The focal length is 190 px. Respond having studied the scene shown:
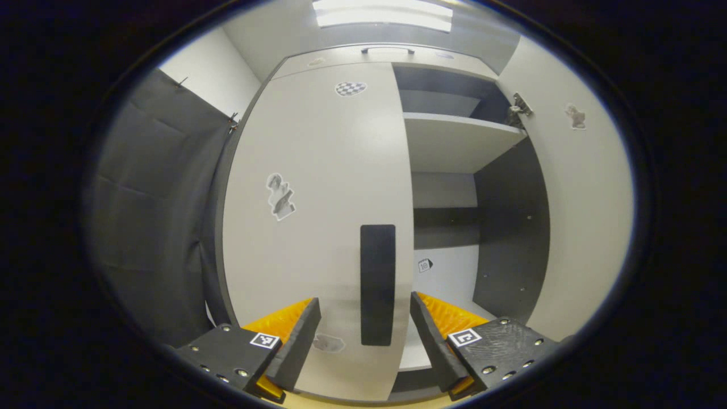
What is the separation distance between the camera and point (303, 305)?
11.6 centimetres

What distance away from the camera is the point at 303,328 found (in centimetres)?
8.5

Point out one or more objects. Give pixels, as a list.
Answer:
- shelf [454, 139]

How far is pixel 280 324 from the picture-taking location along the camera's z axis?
0.082m

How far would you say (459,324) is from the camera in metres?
0.075

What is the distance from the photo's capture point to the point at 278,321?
85mm
